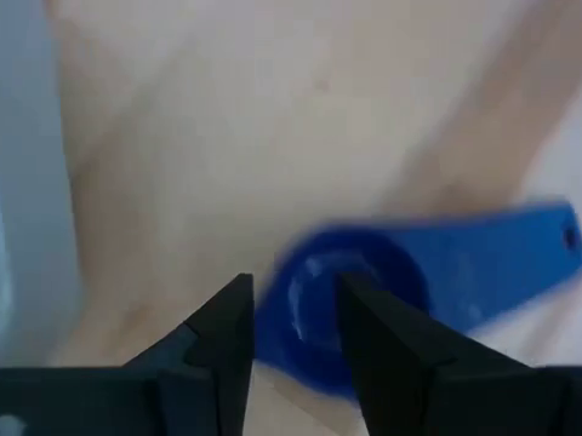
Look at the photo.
further back: the surface at 224,390 or the surface at 446,112	the surface at 446,112
depth of the surface at 255,121	14cm
depth of the surface at 244,231	14cm
